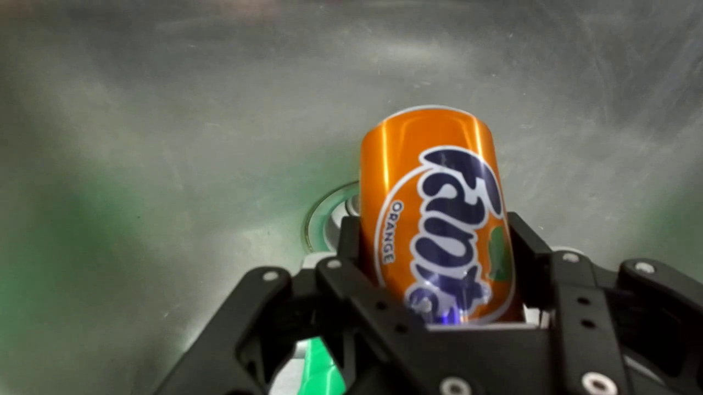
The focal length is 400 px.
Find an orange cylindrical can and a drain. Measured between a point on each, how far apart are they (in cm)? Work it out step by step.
Orange cylindrical can: at (435, 233), depth: about 12.9 cm
Drain: at (338, 204), depth: about 28.1 cm
Gap in the image plane: about 3.8 cm
Depth gap = 28.1 - 12.9 = 15.2 cm
Distance = sqrt(gap in the image plane^2 + depth gap^2) = sqrt(3.8^2 + 15.2^2) = 15.7 cm
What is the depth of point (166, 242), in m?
0.28
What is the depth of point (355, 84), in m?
0.21
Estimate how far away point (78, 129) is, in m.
0.20
